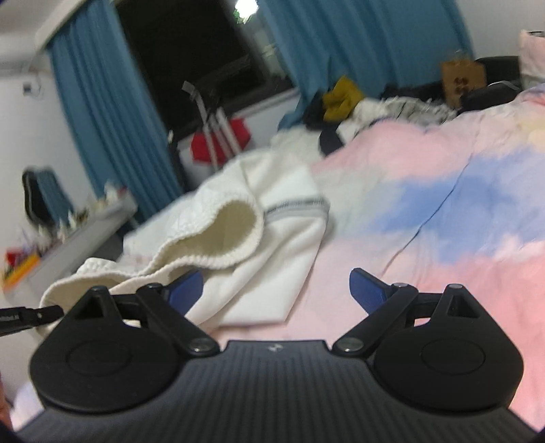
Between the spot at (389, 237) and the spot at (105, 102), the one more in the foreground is the spot at (389, 237).
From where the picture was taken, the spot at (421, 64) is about 1.3 metres away.
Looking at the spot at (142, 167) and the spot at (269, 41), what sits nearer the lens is the spot at (269, 41).
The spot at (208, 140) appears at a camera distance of 1.4 metres.
